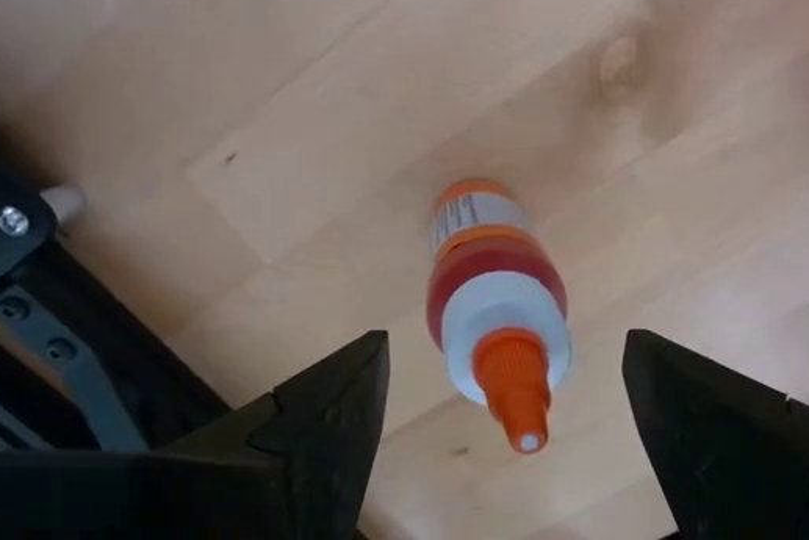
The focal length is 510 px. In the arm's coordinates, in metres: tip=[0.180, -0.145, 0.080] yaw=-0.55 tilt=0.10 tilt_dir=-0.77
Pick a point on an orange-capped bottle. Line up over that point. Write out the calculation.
Orange-capped bottle: at (490, 296)
Going straight down, the gripper lands at: (491, 352)
Offset right in the image: about 0.000 m
Offset up in the image: about 0.011 m
Image right, in the arm's axes = (cos(yaw), sin(yaw)) = (cos(-0.55), sin(-0.55)) = (0.853, -0.523)
Image up, in the arm's axes = (-sin(yaw), cos(yaw)) = (0.523, 0.853)
Move = offset right * image right + offset up * image up = 0.000 * (0.853, -0.523) + 0.011 * (0.523, 0.853) = (0.006, 0.009) m
New position = tip + move = (0.180, -0.145) + (0.006, 0.009) = (0.186, -0.136) m
Length of the move = sqrt(0.006^2 + 0.009^2) = 0.011 m
Lined up already (within 0.02 m)? 0.011 < 0.02, so yes
